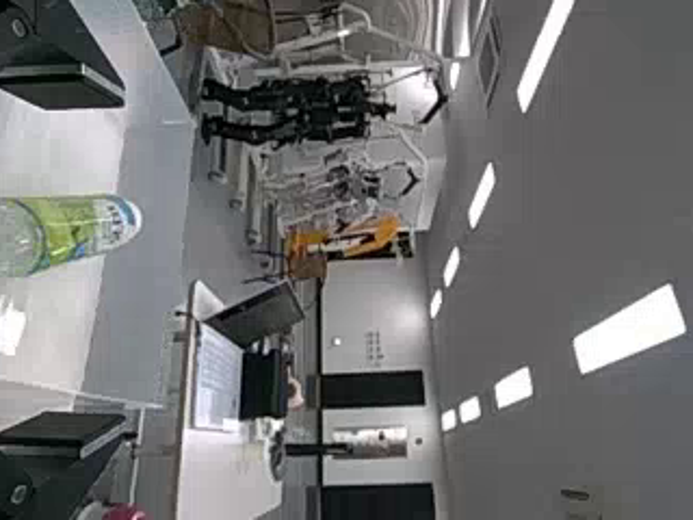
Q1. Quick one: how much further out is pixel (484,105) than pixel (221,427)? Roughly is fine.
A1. 14 feet

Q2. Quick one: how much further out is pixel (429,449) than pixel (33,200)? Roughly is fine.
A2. 25 feet

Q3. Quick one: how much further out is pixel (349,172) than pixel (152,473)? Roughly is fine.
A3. 7 feet

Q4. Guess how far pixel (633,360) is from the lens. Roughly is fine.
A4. 9 feet

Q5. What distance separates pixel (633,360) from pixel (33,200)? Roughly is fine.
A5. 11 feet

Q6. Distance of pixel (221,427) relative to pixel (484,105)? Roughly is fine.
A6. 17 feet

